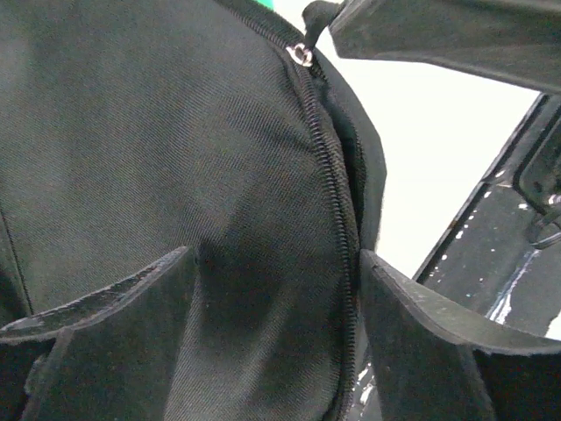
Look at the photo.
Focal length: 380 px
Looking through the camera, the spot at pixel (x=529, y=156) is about 11.1 inches away.
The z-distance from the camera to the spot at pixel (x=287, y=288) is 5.9 inches.
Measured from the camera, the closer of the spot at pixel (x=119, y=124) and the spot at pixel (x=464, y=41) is the spot at pixel (x=464, y=41).
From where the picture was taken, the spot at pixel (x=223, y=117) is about 6.0 inches away.
